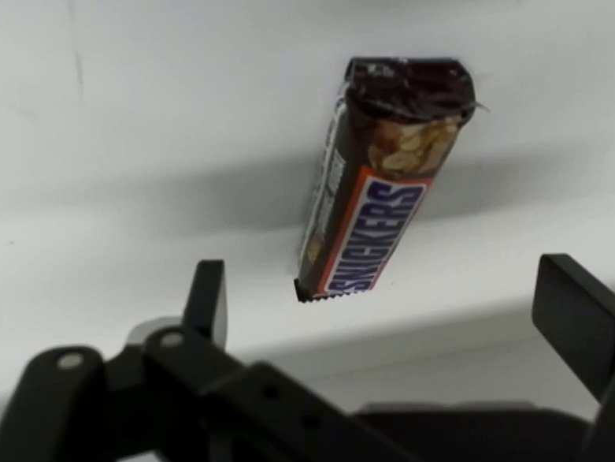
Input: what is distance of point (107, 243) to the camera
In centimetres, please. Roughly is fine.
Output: Around 19 centimetres.
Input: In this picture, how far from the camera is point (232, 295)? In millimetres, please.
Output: Around 245 millimetres.
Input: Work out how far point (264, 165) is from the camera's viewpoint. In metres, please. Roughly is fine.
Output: Around 0.17 metres.
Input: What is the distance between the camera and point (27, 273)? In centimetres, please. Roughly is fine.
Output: Around 20 centimetres.
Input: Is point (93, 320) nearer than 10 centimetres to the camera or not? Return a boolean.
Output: False
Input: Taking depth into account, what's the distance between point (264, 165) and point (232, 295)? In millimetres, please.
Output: Around 90 millimetres.
